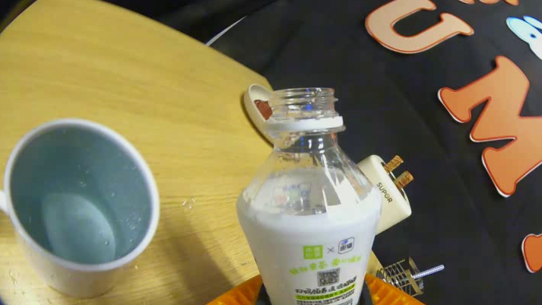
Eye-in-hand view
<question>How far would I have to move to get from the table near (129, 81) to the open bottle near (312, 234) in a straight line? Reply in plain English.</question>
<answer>My estimate is 0.355 metres.</answer>
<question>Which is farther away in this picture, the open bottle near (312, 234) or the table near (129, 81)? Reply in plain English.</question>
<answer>Looks like the table.</answer>
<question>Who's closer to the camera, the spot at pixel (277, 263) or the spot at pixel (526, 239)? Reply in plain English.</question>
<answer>Pretty sure it's the spot at pixel (277, 263).</answer>
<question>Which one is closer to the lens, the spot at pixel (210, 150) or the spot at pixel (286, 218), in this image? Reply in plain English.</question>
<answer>The nearer one is the spot at pixel (286, 218).</answer>
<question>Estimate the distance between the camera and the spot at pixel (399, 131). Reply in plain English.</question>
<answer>The spot at pixel (399, 131) sits about 0.553 metres away.</answer>
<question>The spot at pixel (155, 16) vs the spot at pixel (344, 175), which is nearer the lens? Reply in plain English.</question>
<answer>The spot at pixel (344, 175) is in front.</answer>
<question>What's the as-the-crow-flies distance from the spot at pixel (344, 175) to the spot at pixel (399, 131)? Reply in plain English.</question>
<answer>0.554 metres</answer>
